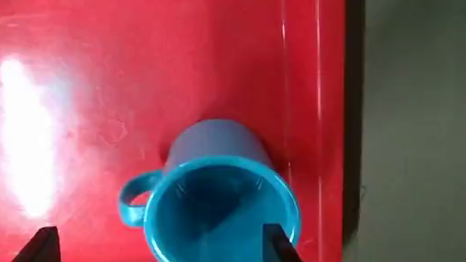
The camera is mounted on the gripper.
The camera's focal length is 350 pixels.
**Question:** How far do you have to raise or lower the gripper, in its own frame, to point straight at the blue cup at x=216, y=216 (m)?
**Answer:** 0.025 m down.

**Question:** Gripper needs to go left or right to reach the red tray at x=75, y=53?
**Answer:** Left.

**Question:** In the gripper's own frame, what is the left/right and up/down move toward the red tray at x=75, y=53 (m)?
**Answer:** 0.059 m left / 0.081 m up.

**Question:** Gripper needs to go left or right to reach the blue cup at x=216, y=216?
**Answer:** Right.

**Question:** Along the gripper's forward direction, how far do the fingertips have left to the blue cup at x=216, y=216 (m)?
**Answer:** 0.067 m.

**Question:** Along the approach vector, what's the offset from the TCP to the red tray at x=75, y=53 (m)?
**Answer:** 0.069 m.

